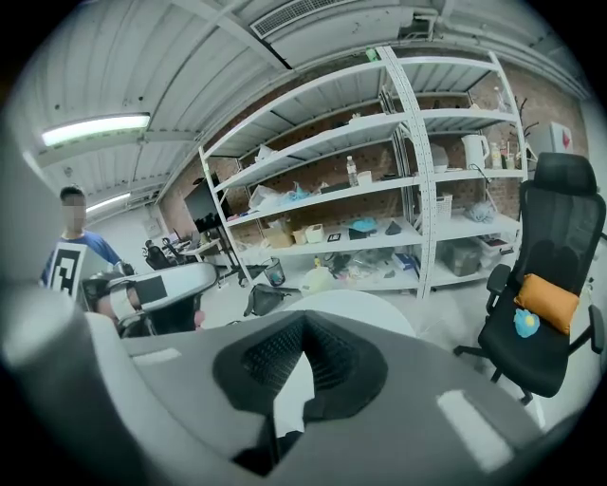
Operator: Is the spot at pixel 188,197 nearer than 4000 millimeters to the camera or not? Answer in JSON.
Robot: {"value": true}
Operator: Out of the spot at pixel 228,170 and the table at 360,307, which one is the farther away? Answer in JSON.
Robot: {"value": "spot at pixel 228,170"}
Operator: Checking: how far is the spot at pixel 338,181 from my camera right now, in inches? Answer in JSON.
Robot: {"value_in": 66.6}
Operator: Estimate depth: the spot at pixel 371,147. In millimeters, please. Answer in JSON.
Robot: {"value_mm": 1383}
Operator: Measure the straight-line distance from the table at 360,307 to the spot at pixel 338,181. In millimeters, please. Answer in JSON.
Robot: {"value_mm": 1566}
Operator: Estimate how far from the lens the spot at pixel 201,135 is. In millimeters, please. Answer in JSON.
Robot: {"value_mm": 2038}
